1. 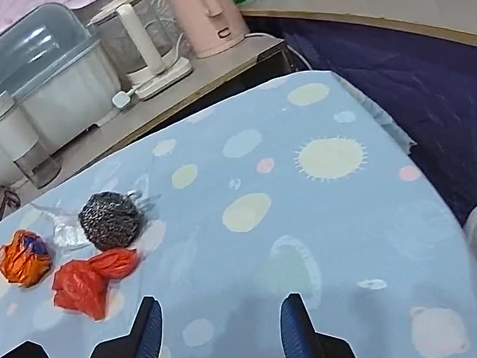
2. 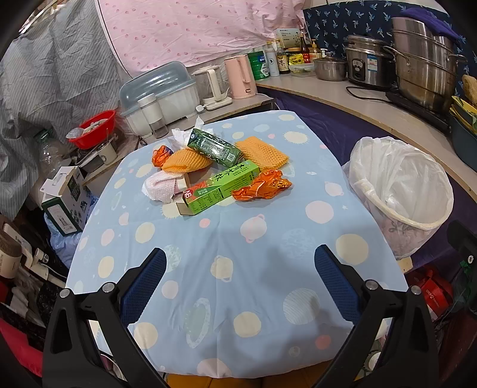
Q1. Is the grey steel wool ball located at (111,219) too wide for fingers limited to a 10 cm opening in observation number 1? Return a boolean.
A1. False

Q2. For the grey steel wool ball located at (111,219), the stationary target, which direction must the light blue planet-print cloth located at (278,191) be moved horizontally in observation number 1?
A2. left

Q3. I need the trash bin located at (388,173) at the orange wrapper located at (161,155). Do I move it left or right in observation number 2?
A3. left

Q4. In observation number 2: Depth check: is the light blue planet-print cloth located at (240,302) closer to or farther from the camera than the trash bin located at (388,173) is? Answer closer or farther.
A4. closer

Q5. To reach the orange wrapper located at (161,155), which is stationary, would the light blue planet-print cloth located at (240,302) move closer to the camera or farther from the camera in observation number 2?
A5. farther

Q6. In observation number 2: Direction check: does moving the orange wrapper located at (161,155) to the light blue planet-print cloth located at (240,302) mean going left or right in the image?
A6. right

